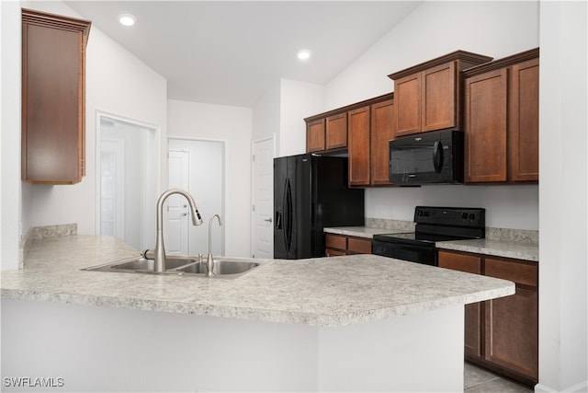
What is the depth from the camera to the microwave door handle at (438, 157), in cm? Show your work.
Opposite edges: (438, 141), (438, 173)
Actual size across the line of sight ~ 25.4 cm
Size in pixels = 173 - 141 = 32 px
Focal length ~ 420 px
Depth = focal length * actual size / size in pixels = 420 * 25.4 / 32 = 333.4 cm
